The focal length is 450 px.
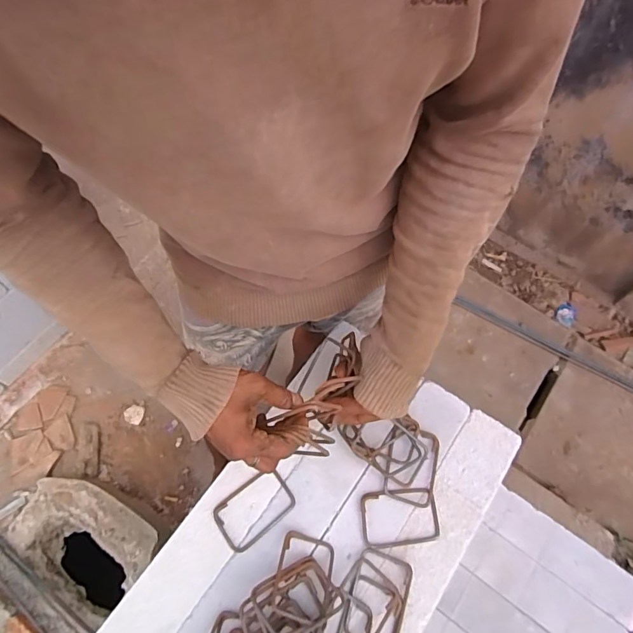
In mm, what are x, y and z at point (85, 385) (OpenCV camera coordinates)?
(-660, 197, 1292)

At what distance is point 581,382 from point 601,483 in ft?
0.993

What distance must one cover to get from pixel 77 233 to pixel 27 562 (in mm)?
1078

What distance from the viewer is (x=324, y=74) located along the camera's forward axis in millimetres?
246

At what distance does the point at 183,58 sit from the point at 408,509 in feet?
1.741

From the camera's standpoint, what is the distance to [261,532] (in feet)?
1.795

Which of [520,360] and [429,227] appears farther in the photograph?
[520,360]

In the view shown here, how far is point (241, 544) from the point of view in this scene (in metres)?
0.544

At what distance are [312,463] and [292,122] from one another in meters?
0.433

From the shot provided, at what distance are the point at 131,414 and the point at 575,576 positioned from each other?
1.086m

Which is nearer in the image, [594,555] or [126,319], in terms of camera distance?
[126,319]

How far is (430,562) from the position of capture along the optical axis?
536mm

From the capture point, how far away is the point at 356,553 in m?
0.537

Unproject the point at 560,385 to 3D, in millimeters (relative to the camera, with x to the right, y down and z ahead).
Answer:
(783, 221, 1448)

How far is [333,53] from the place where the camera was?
0.231 m

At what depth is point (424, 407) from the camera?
61.4cm

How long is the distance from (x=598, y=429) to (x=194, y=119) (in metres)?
1.543

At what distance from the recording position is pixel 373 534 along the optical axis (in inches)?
21.49

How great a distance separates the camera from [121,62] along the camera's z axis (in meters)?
0.213

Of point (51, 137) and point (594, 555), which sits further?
point (594, 555)

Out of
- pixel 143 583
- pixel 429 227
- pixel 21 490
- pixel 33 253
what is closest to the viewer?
pixel 33 253

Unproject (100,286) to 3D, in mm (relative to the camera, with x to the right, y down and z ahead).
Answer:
(-191, -26, 399)

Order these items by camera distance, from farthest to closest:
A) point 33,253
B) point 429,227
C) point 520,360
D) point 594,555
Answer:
point 520,360, point 594,555, point 429,227, point 33,253
